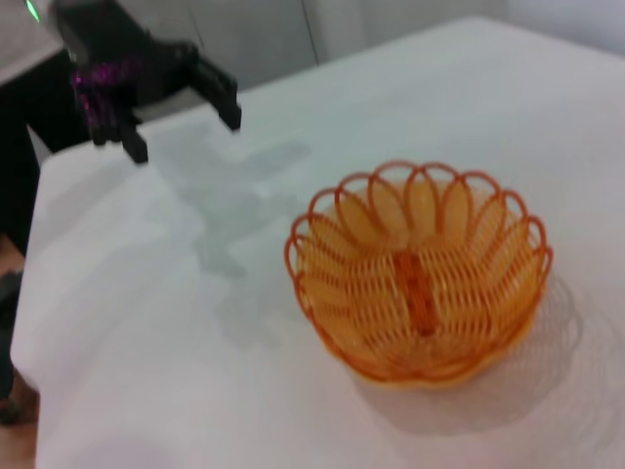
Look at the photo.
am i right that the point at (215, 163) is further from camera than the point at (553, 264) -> Yes
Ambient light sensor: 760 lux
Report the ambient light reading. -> The ambient light sensor reads 760 lux.
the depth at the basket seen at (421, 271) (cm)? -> 35.3
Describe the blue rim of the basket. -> The basket's rim isn't blue; it is reddish-orange and made of looped strands.
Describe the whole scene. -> An orange woven basket with a looped rim sits on a white table. A dark, blurry gripper-like object is at the upper left, above the table. The image is somewhat out of focus.
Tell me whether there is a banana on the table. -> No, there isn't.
